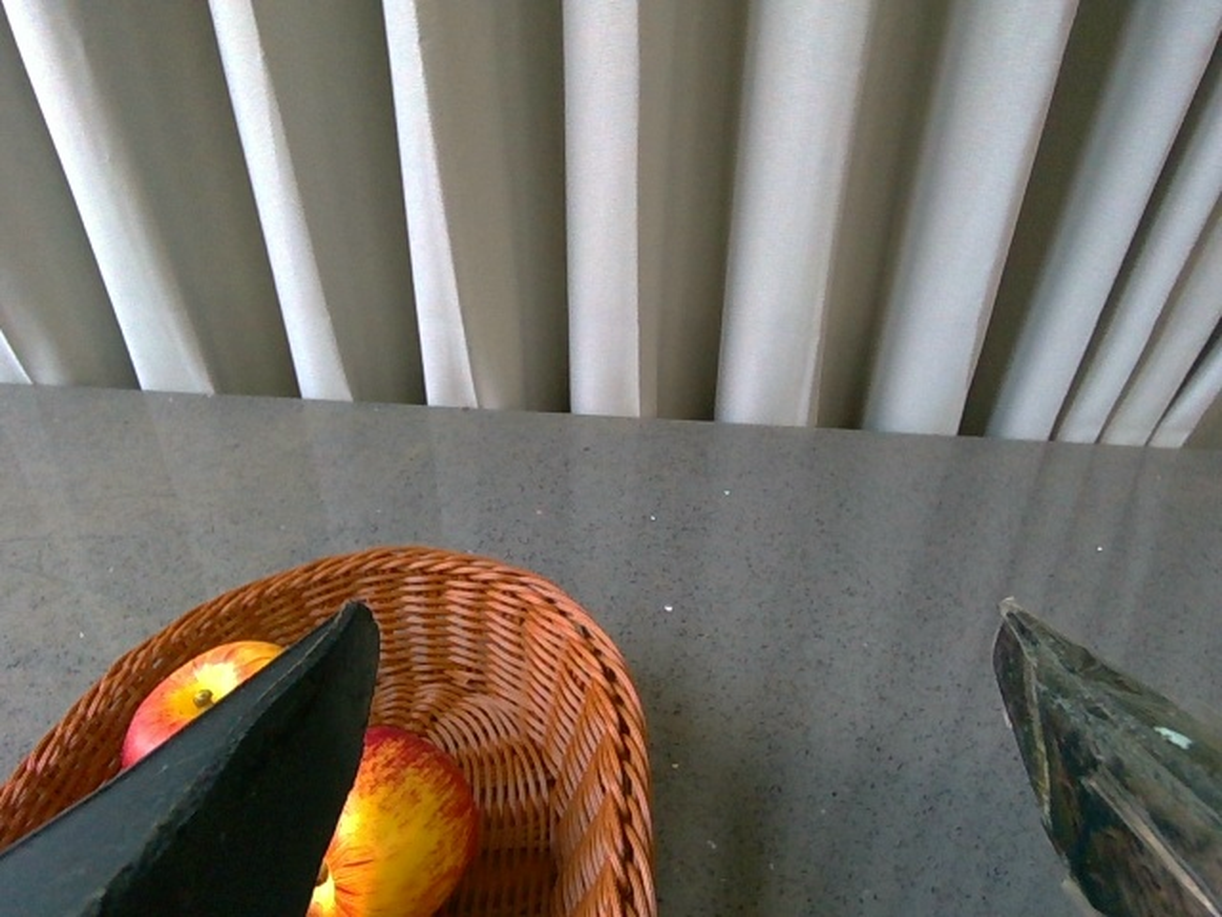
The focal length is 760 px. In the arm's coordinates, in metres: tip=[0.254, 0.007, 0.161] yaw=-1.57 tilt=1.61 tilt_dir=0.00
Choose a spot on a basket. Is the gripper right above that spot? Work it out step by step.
Basket: pixel (499, 669)
Where the gripper would land: below the image
Gap right in the image ~ -0.059 m
Gap up in the image ~ 0.215 m
Image right, in the arm's axes = (cos(yaw), sin(yaw)) = (cos(-1.57), sin(-1.57)) = (0.001, -1.000)
Image up, in the arm's axes = (-sin(yaw), cos(yaw)) = (1.000, 0.001)
Move = gap right * image right + gap up * image up = -0.059 * (0.001, -1.000) + 0.215 * (1.000, 0.001) = (0.215, 0.059) m
Target = tip + move = (0.254, 0.007) + (0.215, 0.059) = (0.469, 0.066) m
Length of the move = sqrt(0.215**2 + 0.059**2) = 0.223 m
Lined up (within 0.02 m)? 0.223 >= 0.02, so no
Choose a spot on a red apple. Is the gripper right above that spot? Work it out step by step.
Red apple: pixel (218, 669)
Where the gripper would land: below the image
Gap right in the image ~ -0.168 m
Gap up in the image ~ 0.163 m
Image right, in the arm's axes = (cos(yaw), sin(yaw)) = (cos(-1.57), sin(-1.57)) = (0.001, -1.000)
Image up, in the arm's axes = (-sin(yaw), cos(yaw)) = (1.000, 0.001)
Move = gap right * image right + gap up * image up = -0.168 * (0.001, -1.000) + 0.163 * (1.000, 0.001) = (0.163, 0.168) m
Target = tip + move = (0.254, 0.007) + (0.163, 0.168) = (0.417, 0.175) m
Length of the move = sqrt(0.163**2 + 0.168**2) = 0.234 m
Lined up (within 0.02 m)? 0.234 >= 0.02, so no
